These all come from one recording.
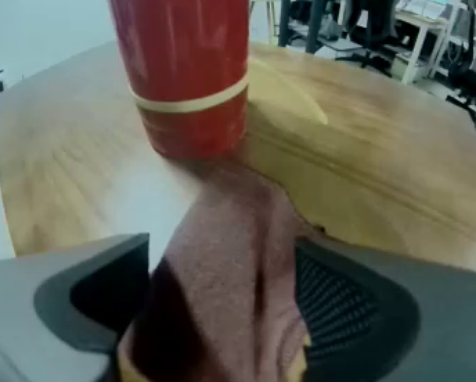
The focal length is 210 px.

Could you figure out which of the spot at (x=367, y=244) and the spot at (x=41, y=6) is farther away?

The spot at (x=41, y=6)

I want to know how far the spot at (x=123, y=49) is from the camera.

Approximately 0.124 m

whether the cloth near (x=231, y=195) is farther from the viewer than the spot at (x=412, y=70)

No

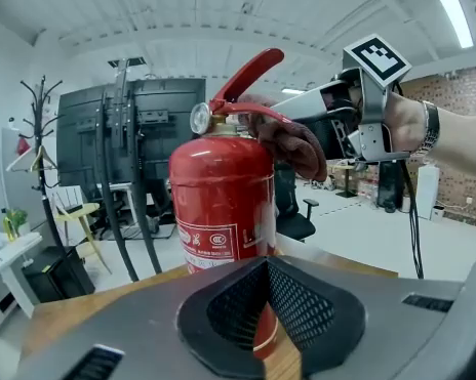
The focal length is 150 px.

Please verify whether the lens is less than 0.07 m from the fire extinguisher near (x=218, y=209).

No

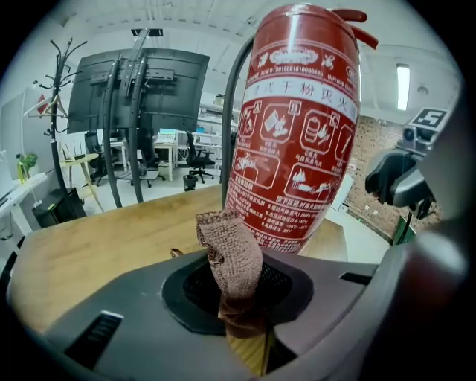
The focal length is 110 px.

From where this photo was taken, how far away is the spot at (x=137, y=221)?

Approximately 0.238 m

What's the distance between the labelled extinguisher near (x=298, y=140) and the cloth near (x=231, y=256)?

Approximately 0.088 m

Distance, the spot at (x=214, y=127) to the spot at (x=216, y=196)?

Approximately 4.029 m

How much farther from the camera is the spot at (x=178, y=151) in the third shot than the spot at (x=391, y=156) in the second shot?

2.710 m

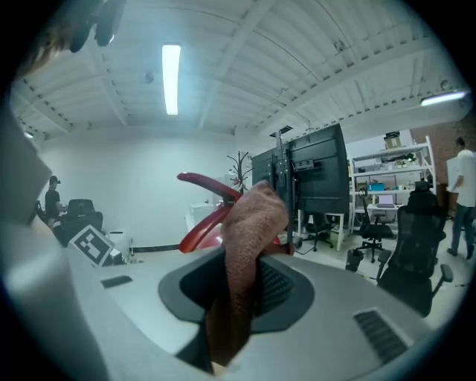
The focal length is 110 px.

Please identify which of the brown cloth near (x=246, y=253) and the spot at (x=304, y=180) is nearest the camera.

The brown cloth near (x=246, y=253)

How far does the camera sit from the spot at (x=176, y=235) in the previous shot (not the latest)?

Approximately 0.237 m

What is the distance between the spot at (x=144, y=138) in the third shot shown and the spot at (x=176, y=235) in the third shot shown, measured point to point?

Approximately 1.985 m

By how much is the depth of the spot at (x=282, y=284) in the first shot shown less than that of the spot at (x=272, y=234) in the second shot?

0.053 m

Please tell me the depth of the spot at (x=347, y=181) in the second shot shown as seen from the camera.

Approximately 3.107 m

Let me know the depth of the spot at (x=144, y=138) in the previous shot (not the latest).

Approximately 1.433 m

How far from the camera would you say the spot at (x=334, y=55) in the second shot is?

Approximately 1.834 m

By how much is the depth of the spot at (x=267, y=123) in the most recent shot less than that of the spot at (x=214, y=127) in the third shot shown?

1.285 m

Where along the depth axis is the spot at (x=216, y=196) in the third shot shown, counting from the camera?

Approximately 0.450 m

